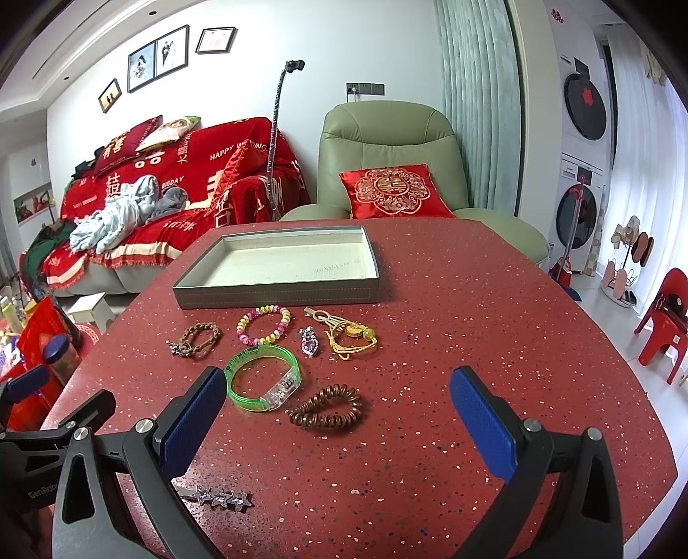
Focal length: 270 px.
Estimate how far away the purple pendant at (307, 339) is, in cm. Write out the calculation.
Physical size ≈ 3.3 cm
Endpoints: (305, 327), (312, 357)
Size in pixels = √((312 - 305)² + (357 - 327)²) = 31 px
Distance = focal length × physical size / size in pixels = 270 × 3.3 / 31 = 28.7 cm
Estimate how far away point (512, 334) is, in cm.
27.0
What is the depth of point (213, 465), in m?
0.160
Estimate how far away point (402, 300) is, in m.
0.344
